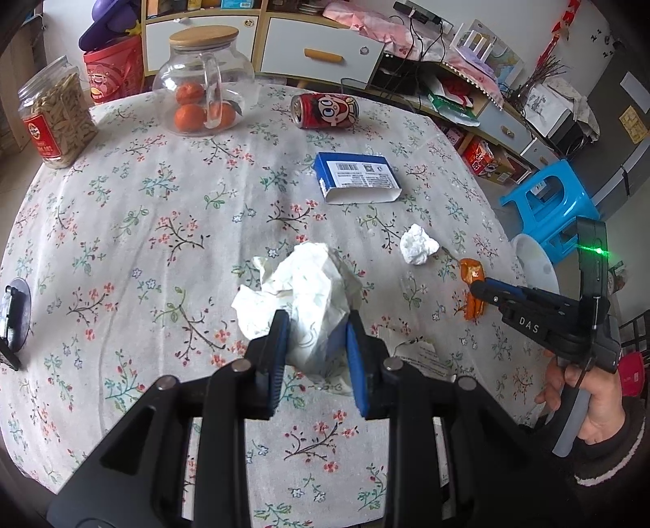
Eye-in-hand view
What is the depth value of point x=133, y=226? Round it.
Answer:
About 19 cm from the camera.
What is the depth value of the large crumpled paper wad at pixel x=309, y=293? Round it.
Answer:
About 11 cm from the camera.
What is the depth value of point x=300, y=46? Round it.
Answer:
About 56 cm from the camera.
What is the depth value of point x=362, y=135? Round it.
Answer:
About 34 cm from the camera.
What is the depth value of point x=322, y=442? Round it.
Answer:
About 15 cm from the camera.
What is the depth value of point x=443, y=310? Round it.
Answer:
About 23 cm from the camera.
